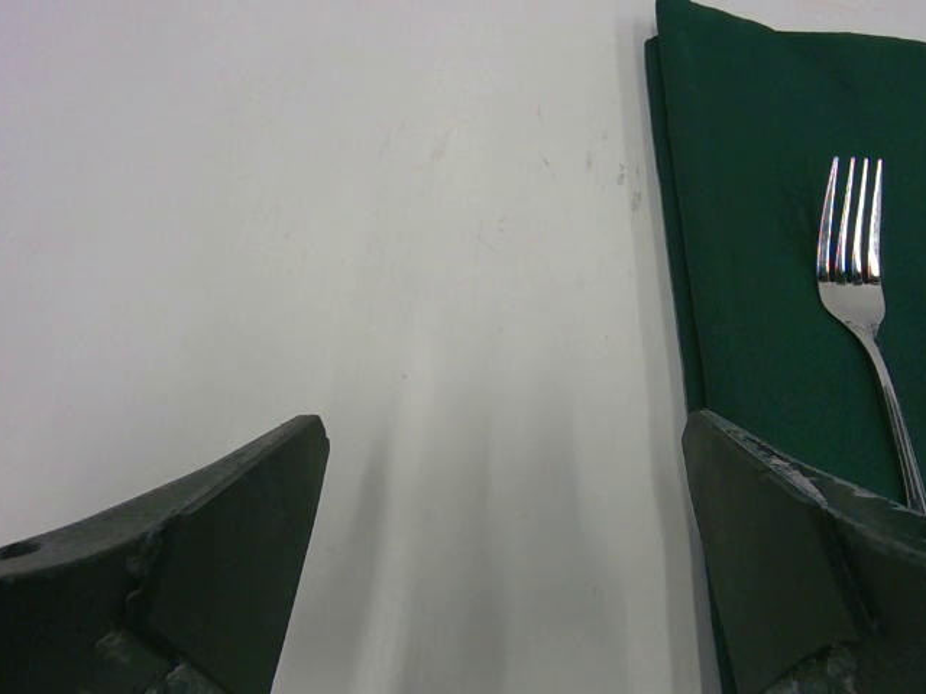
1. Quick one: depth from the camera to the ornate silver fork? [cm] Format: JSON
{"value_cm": 23.9}
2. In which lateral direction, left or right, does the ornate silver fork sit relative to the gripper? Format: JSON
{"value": "right"}
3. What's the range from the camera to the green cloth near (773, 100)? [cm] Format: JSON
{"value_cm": 29.0}
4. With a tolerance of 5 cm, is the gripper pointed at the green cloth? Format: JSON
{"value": false}
